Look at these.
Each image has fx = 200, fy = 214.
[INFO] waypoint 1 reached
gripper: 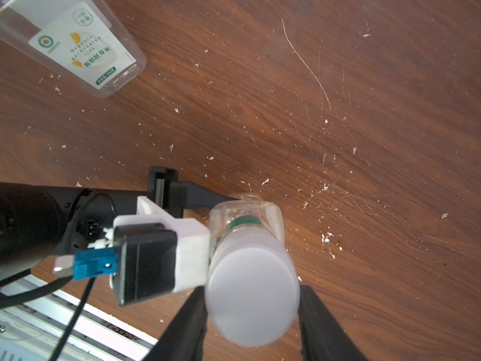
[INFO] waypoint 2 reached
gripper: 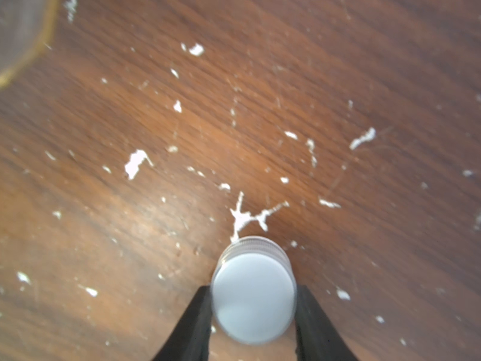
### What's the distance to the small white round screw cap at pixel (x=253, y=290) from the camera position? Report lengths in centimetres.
8.4 centimetres

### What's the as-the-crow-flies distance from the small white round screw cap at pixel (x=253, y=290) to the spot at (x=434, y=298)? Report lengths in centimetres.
9.4 centimetres

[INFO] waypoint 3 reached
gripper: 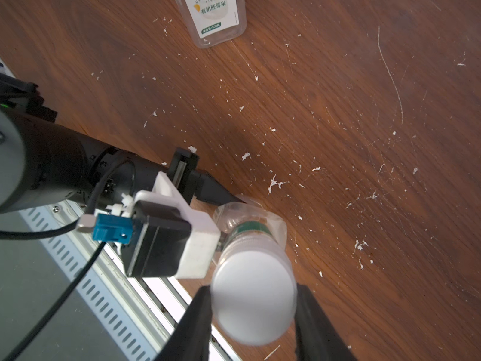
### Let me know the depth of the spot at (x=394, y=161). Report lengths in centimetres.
28.8 centimetres

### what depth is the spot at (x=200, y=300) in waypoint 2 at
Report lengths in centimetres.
7.9 centimetres

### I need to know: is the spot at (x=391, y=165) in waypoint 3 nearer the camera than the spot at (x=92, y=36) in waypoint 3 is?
yes

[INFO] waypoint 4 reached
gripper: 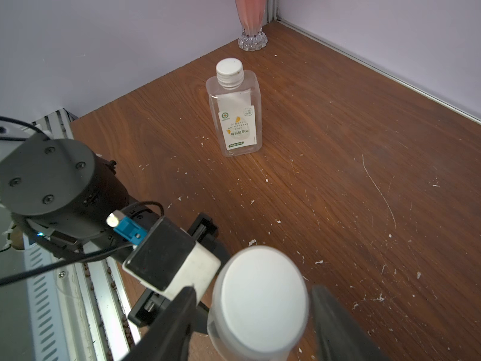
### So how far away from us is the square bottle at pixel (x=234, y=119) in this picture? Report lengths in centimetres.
33.9 centimetres

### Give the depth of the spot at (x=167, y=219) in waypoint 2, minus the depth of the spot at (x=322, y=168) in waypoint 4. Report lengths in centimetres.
-29.3 centimetres

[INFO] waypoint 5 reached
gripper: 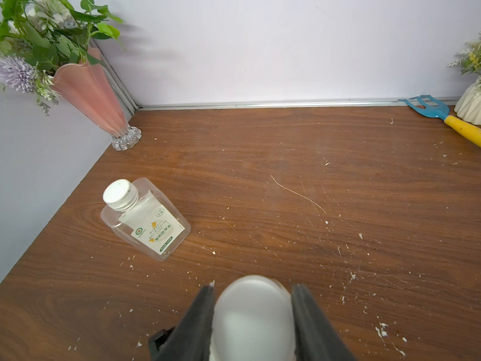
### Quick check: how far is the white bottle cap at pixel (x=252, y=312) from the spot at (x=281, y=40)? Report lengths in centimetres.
57.3 centimetres

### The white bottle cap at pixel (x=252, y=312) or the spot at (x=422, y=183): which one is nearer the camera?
the white bottle cap at pixel (x=252, y=312)

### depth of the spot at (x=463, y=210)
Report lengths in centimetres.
34.2 centimetres

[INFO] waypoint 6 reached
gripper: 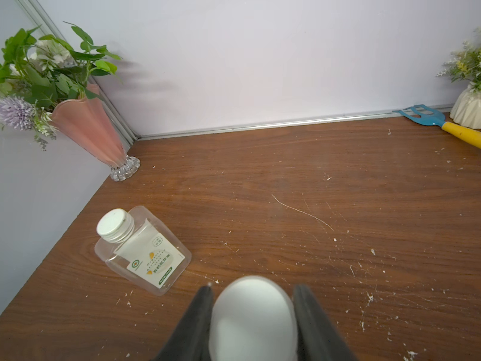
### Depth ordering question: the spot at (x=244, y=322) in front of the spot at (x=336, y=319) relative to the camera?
yes

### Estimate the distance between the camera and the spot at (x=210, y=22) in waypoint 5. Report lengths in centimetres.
51.3 centimetres

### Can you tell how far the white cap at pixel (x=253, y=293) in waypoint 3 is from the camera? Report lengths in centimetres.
8.6 centimetres

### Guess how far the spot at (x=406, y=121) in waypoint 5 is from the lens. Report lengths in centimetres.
49.4 centimetres

